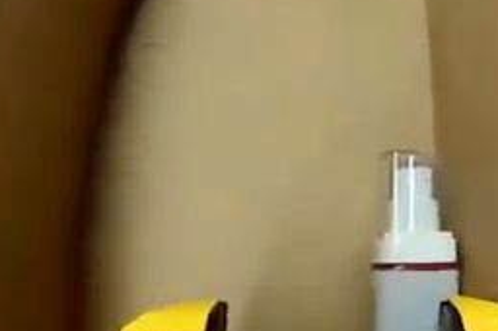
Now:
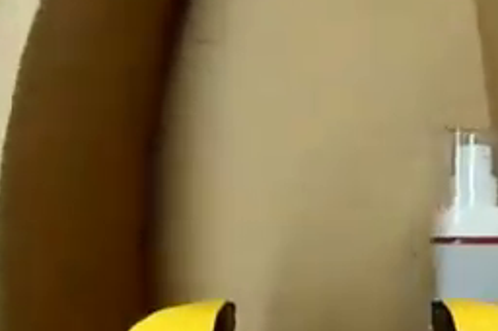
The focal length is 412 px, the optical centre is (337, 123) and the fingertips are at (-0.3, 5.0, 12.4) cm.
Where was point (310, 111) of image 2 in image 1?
[253, 124]
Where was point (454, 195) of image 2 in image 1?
[392, 219]
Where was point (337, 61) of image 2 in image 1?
[284, 74]
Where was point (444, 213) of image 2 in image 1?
[383, 238]
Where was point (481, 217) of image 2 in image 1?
[421, 241]
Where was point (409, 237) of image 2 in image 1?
[350, 260]
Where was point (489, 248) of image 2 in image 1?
[430, 274]
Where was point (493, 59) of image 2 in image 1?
[442, 81]
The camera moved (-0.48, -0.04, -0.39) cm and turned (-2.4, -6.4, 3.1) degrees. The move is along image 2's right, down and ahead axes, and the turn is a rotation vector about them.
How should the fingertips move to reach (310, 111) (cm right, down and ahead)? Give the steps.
Same point in image 1: (253, 124)
Lens distortion: too large to triangulate
Estimated depth ~ 17.4 cm
Right of the camera = (x - centre x) * depth / focal length = (310 - 337) * 17.4 / 412 = -1.1 cm
Down from the camera = (y - centre y) * depth / focal length = (111 - 123) * 17.4 / 412 = -0.5 cm
From the fingertips = (right, down, depth) - fingertips = (-1.1, -0.5, 17.4) - (-0.3, 5.0, 12.4) = (-0.8, -5.5, 5.0) cm
Between the fingers? no
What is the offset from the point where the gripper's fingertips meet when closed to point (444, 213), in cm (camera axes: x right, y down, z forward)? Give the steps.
Same point in image 1: (383, 238)
Lens distortion: small
Without the rotation = (383, 238) rotated by (2.4, 6.4, -3.1) degrees = (435, 218)
Disparity in x = 435 - 444 = -9 px, too small to triangulate
Estimated depth ~ 13.7 cm
Right of the camera ~ 3.7 cm
Down from the camera ~ 3.1 cm
From the fingertips = (right, down, depth) - fingertips = (3.7, 3.1, 13.7) - (-0.3, 5.0, 12.4) = (4.0, -1.9, 1.3) cm
Between the fingers? no
